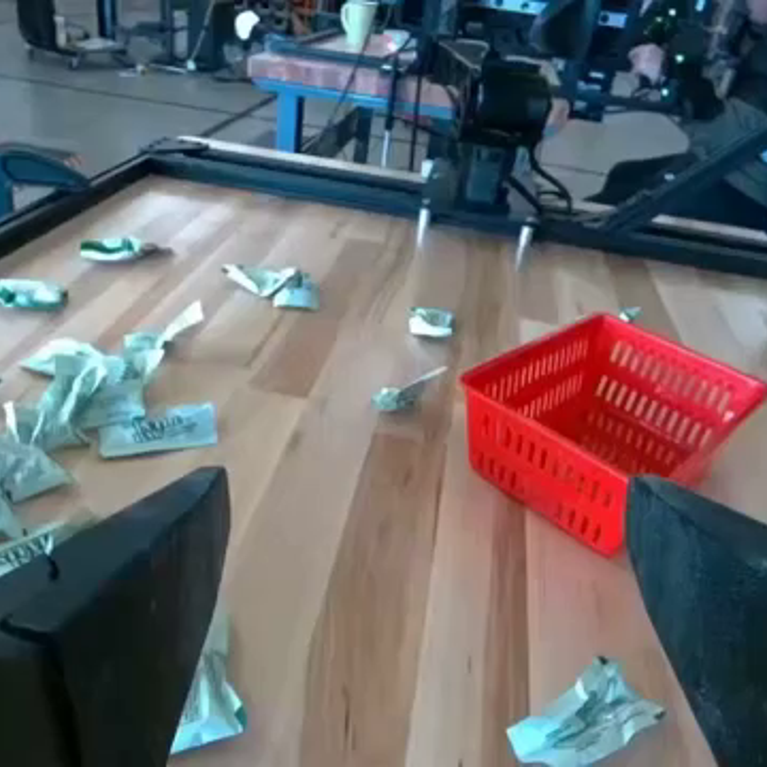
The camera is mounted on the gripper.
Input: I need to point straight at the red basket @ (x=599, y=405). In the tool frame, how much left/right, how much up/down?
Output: right by 135 mm; down by 109 mm
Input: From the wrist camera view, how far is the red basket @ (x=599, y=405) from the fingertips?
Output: ~368 mm
